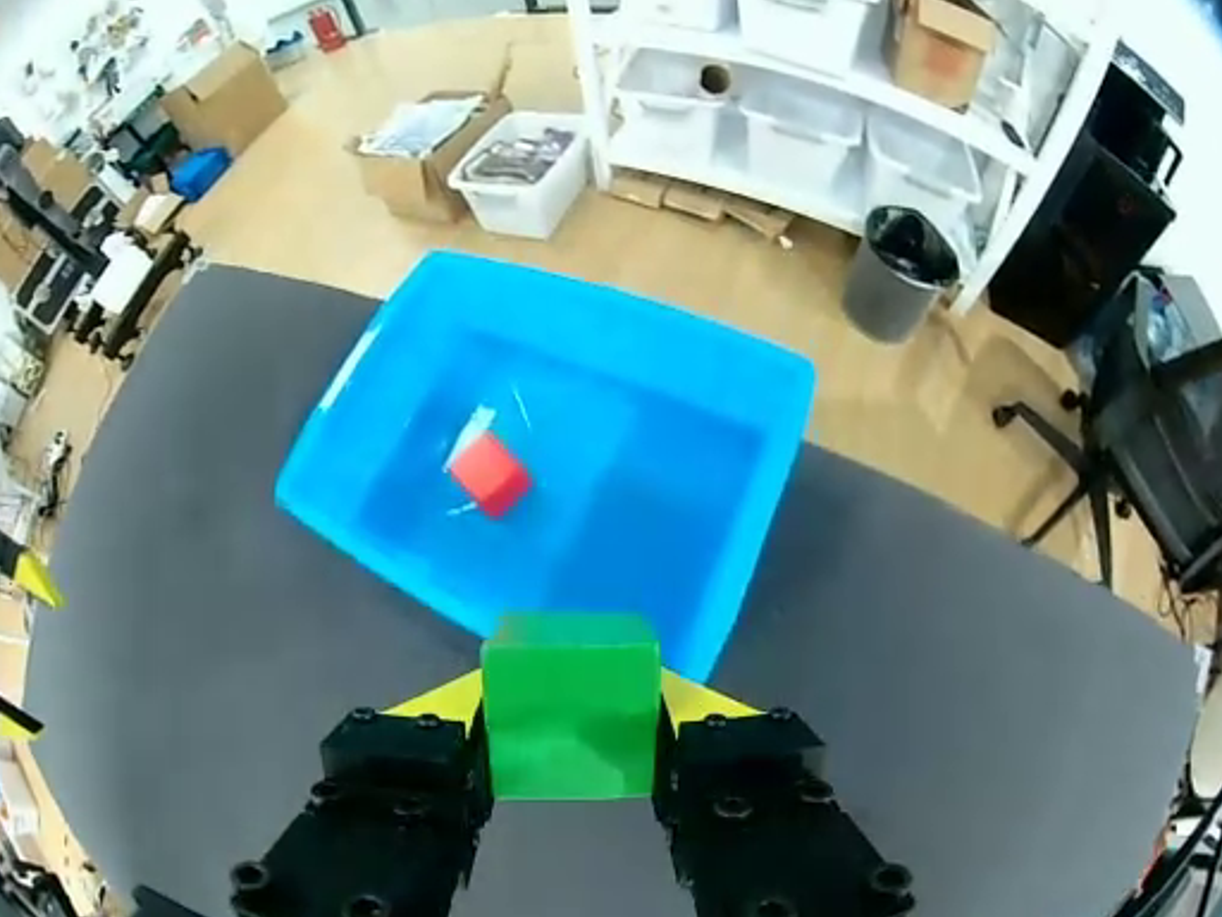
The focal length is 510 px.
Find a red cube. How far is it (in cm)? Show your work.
Pixel: (483, 469)
Edge pixels: (466, 446), (514, 502)
Apparent span = sqrt((514 - 466)^2 + (502 - 446)^2) = 74 px
Real span: about 3.9 cm
Depth = focal length * real span / apparent span = 510 * 3.9 / 74 = 26.9 cm
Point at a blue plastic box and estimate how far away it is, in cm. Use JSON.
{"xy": [652, 421], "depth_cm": 28.2}
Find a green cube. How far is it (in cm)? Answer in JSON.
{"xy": [571, 679], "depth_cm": 9.3}
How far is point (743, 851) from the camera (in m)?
0.058
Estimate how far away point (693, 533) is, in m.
0.260
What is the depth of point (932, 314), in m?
1.064
